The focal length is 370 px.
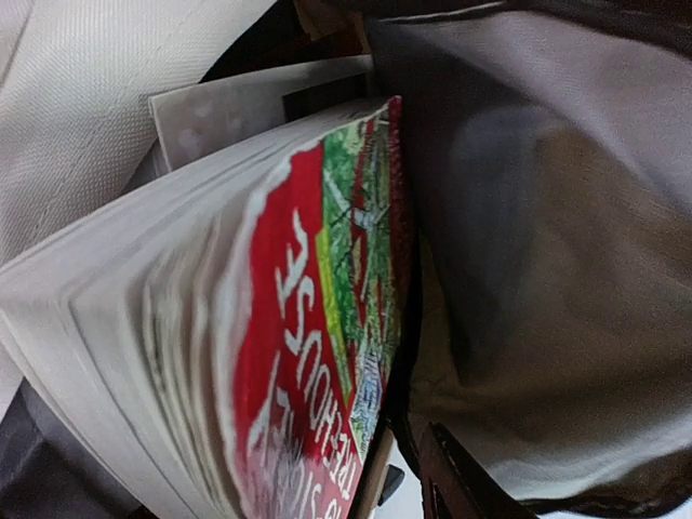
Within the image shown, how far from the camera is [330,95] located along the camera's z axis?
151mm

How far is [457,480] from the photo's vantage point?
0.066m

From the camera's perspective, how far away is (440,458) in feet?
0.256

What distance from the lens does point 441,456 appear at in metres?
0.077

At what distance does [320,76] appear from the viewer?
14.6 centimetres

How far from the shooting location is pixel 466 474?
6.6cm

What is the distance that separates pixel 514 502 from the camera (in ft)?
0.179

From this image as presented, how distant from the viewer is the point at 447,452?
76 millimetres
